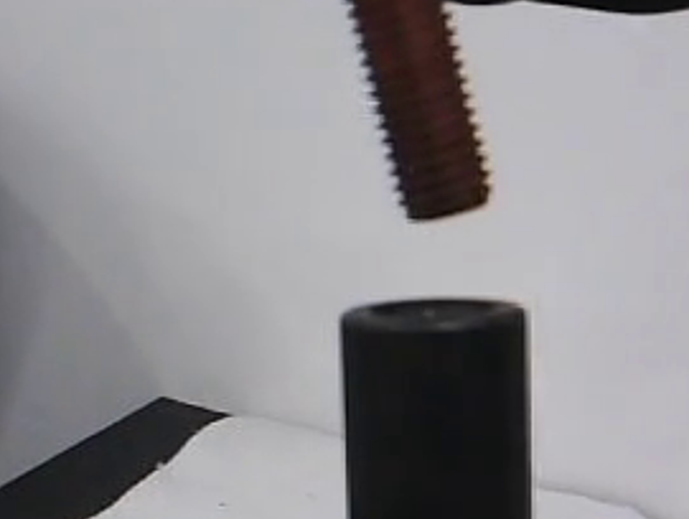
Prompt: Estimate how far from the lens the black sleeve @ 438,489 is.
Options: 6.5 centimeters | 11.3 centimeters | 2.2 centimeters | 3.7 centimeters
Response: 11.3 centimeters

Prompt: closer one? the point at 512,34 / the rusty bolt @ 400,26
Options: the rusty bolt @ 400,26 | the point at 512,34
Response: the rusty bolt @ 400,26

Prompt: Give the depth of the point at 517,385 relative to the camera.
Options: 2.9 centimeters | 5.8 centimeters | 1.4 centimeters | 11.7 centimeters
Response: 11.7 centimeters

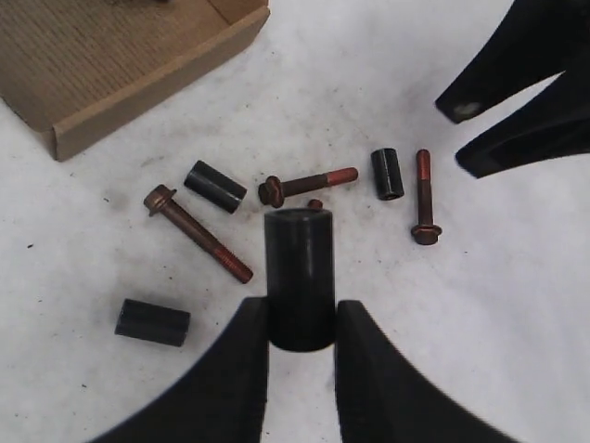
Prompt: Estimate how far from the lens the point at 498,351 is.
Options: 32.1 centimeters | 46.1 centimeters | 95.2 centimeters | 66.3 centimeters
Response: 32.1 centimeters

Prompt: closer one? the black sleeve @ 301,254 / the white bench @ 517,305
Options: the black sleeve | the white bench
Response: the black sleeve

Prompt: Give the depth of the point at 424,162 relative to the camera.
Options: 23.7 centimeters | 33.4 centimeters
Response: 33.4 centimeters

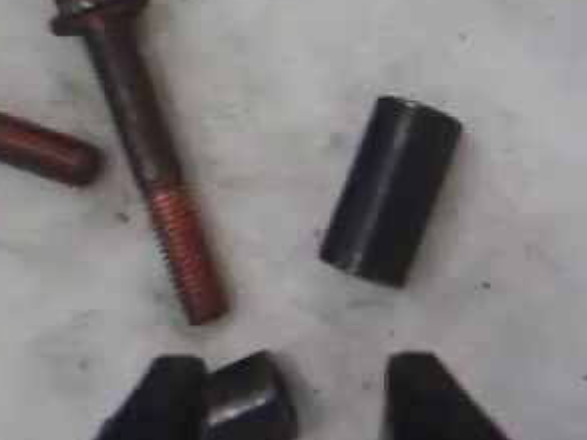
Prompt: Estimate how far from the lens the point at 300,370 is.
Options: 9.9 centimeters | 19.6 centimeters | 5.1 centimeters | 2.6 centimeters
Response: 19.6 centimeters

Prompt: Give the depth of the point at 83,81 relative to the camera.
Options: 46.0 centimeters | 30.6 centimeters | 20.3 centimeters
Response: 20.3 centimeters

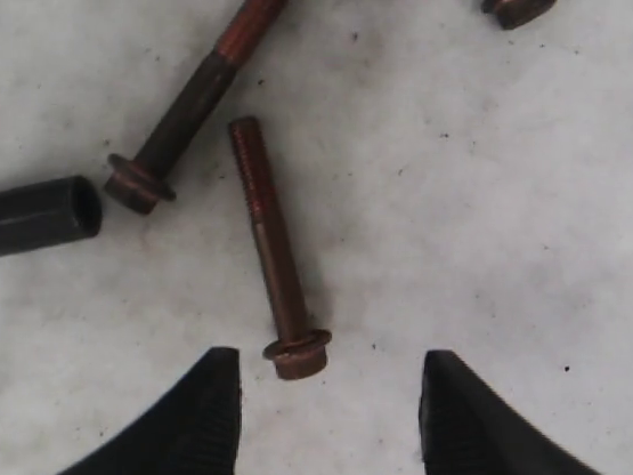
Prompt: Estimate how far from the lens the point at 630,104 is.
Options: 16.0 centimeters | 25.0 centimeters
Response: 16.0 centimeters

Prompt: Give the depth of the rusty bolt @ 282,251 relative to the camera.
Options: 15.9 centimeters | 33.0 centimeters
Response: 15.9 centimeters

